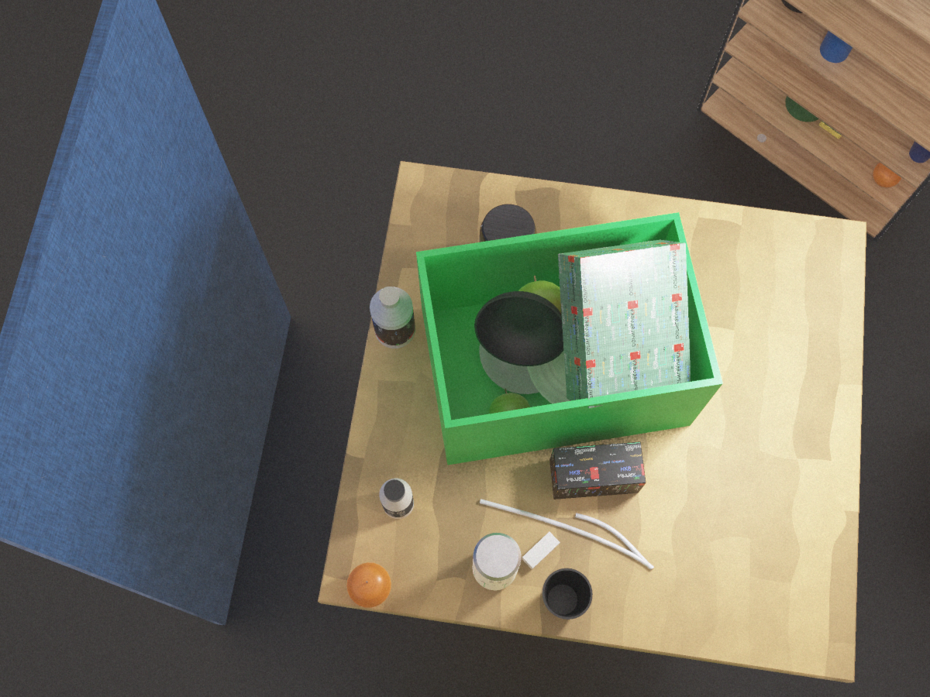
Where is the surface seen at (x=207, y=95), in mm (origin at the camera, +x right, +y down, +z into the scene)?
(-692, -679, 2879)

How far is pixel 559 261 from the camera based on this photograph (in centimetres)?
145.4

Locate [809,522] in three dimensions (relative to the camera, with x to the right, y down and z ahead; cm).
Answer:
(51.7, 26.1, 160.8)

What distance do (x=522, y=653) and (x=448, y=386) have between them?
978 mm

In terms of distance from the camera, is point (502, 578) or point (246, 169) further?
point (246, 169)

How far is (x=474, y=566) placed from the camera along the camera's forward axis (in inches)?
58.30

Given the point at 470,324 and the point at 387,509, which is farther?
the point at 470,324

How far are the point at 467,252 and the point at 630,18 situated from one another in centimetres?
170.0

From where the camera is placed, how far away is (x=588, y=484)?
61.06 inches

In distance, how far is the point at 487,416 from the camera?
1.433 metres

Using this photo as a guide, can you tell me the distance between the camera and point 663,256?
4.763 ft

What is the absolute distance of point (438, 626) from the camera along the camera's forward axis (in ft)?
7.967

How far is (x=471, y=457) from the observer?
1.613 metres

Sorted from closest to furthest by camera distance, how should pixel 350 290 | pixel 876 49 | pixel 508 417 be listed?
pixel 508 417, pixel 876 49, pixel 350 290

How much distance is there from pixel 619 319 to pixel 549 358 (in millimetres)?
140

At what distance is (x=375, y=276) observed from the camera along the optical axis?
270.9 cm

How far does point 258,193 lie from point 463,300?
125.8 centimetres
